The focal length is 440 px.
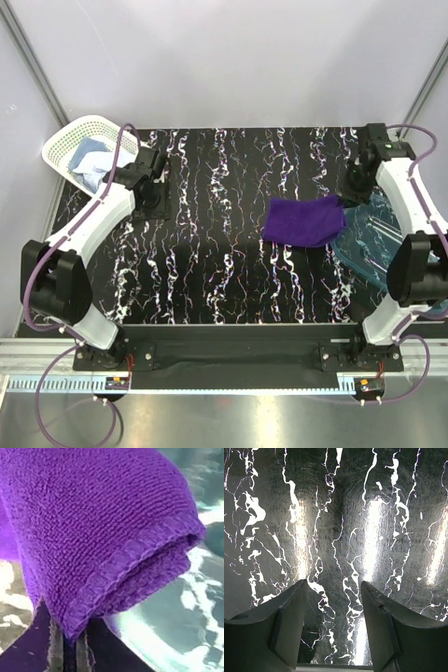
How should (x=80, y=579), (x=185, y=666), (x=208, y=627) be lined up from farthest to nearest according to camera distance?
1. (x=185, y=666)
2. (x=208, y=627)
3. (x=80, y=579)

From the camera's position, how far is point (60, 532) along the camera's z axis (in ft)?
0.40

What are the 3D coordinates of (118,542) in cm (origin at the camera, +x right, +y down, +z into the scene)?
(0.1, -0.5, 11.3)

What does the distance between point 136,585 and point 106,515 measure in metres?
0.02

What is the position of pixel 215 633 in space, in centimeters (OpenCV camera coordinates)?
(7.7, 5.4, 34.0)

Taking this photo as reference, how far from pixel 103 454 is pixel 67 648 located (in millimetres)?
59

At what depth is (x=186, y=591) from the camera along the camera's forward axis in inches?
12.64

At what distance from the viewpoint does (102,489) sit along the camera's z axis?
12.0 cm

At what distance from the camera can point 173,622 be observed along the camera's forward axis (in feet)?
1.11

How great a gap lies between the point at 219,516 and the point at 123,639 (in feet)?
0.42

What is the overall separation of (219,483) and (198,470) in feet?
0.05

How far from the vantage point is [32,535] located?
0.417 ft

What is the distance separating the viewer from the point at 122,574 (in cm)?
11.4

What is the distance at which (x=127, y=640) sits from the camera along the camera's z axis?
35.6cm

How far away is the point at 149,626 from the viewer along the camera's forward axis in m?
0.34

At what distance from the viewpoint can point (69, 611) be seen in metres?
0.11

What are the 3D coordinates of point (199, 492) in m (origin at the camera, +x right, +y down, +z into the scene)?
(0.054, -0.042, 0.277)

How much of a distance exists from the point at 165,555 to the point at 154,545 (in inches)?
0.56

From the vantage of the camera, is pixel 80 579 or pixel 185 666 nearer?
pixel 80 579

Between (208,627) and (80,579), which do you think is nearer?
(80,579)

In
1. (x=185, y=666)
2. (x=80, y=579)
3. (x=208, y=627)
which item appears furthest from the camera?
(x=185, y=666)
